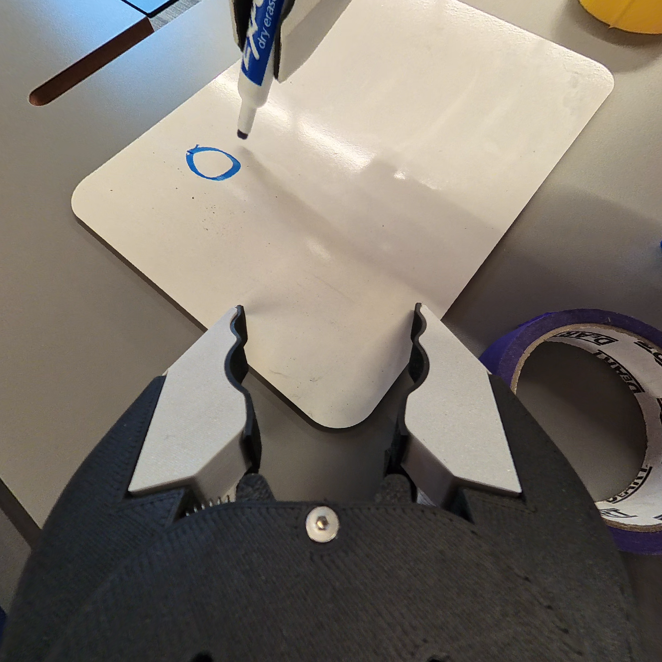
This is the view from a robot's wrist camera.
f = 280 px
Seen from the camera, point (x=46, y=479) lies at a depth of 5 inches.
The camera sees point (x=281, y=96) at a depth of 8 inches.
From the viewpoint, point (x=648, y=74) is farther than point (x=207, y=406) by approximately 5 inches.
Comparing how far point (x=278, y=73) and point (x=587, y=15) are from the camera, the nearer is point (x=278, y=73).
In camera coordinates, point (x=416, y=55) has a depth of 8 inches.
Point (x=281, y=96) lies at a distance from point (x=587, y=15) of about 10 inches.
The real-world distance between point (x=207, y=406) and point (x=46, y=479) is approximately 5 inches.
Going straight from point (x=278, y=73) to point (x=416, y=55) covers 5 inches.
